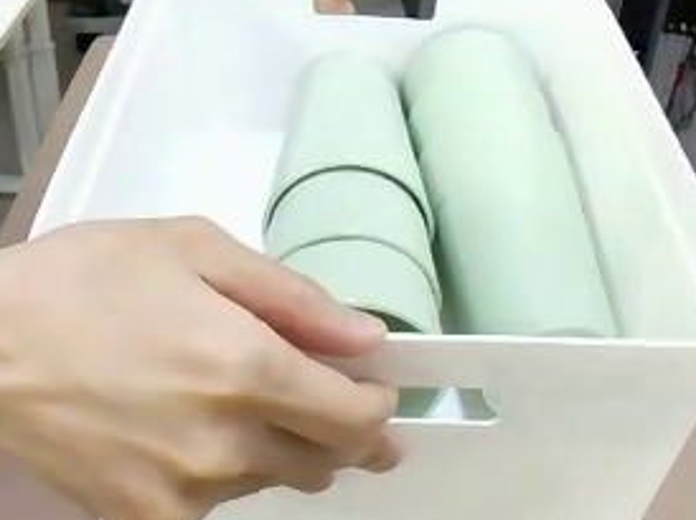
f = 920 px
Q: Can you tell me whether pixel x=135, y=287 or pixel x=659, y=13 is closer to the camera?
A: Looking at pixel x=135, y=287 and pixel x=659, y=13, what sits nearer the lens is pixel x=135, y=287.
Q: Between pixel x=659, y=13 and pixel x=67, y=386, what's the distance?
A: The direct distance between pixel x=659, y=13 and pixel x=67, y=386 works out to 207.0 cm.
Q: How far is pixel x=19, y=166 from where the picture was taken?
A: The distance from the camera to pixel x=19, y=166 comes out to 244.9 cm.
Q: Which lies at a shorter distance from the camera: pixel x=67, y=386 or pixel x=26, y=188?
A: In this photo, of pixel x=67, y=386 and pixel x=26, y=188, the one closer to the camera is pixel x=67, y=386.
Q: Find the depth of pixel x=199, y=468.
A: From the viewpoint of this photo, pixel x=199, y=468 is 25.0 cm away.
Q: depth from camera for pixel x=161, y=249
A: Relative to the camera, pixel x=161, y=249 sits at a depth of 26.0 cm.
Q: If you measured straight from pixel x=199, y=468 to pixel x=161, y=249 with a ruler, what would you get?
A: As the crow flies, pixel x=199, y=468 to pixel x=161, y=249 is 6.3 cm.
